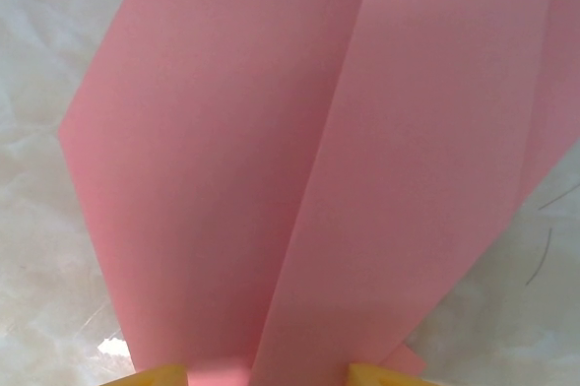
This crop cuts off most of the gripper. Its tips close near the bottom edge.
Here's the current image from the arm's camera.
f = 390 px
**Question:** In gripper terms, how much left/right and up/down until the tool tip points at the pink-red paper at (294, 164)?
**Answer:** Right by 0.6 cm; up by 4.8 cm

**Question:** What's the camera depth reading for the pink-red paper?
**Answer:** Approx. 8.8 cm

